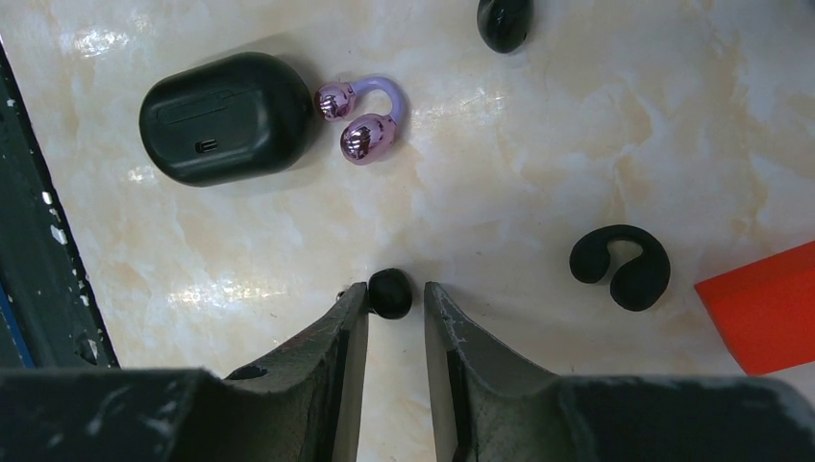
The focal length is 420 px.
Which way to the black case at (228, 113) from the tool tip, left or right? left
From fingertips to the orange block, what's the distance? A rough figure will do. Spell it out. eleven centimetres
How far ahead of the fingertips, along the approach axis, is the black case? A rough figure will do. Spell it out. three centimetres
